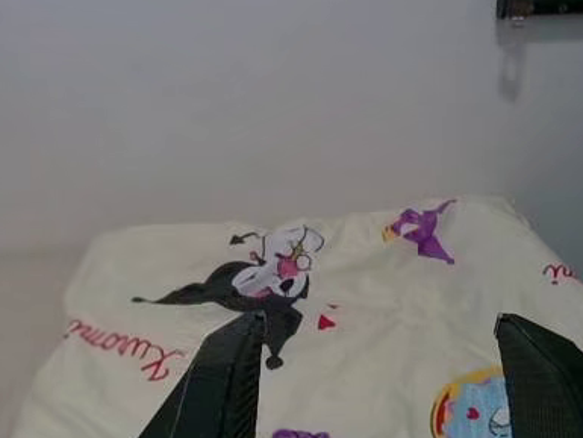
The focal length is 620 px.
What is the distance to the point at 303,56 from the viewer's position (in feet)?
2.82

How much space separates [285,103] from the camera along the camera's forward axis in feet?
2.89

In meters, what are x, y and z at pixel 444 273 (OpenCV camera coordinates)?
(0.192, 0.069, 0.763)

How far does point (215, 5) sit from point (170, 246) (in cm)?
32.4

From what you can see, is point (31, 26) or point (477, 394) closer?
point (477, 394)

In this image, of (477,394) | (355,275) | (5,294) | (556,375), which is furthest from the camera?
(5,294)

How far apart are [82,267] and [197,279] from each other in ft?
0.56

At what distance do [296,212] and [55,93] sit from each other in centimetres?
37.5

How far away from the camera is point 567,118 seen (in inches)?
35.70

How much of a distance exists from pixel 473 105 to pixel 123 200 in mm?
532

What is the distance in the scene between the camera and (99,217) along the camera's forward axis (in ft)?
3.06

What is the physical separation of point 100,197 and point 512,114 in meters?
0.62

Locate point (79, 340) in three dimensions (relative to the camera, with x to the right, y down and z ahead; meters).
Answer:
(-0.230, 0.132, 0.672)

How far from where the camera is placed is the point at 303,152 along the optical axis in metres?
0.91

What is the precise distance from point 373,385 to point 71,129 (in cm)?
55.7

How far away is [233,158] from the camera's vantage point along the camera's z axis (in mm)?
908

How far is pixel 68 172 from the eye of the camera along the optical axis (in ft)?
2.96

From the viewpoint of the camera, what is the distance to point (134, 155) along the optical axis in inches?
35.36

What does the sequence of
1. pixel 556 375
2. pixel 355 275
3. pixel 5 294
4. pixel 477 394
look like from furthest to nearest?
1. pixel 5 294
2. pixel 355 275
3. pixel 477 394
4. pixel 556 375

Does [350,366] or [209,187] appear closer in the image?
[350,366]

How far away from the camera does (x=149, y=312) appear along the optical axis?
2.329 ft

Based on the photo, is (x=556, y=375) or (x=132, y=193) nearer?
(x=556, y=375)

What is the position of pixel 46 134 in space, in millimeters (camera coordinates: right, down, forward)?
(-341, -117, 881)
